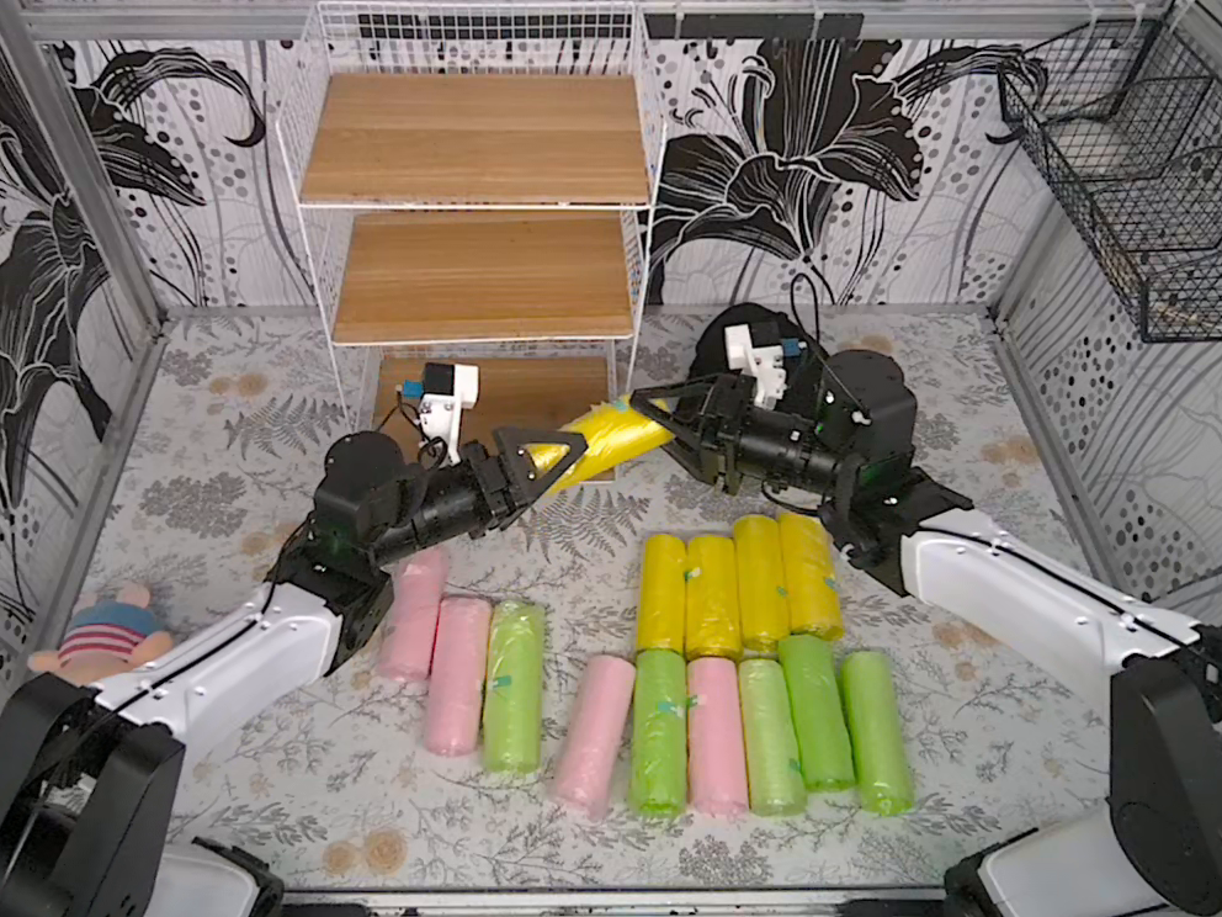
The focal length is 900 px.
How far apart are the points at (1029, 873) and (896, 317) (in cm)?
77.6
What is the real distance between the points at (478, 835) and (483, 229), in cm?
59.6
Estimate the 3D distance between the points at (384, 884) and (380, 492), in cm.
39.2
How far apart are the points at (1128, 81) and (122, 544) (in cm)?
122.3
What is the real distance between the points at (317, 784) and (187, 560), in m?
0.30
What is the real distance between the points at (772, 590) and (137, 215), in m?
0.90
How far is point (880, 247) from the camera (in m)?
1.21
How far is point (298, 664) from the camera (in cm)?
59.8
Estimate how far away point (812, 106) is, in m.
1.05
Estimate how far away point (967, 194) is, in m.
1.15
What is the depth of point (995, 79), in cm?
98.1
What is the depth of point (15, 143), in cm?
95.7
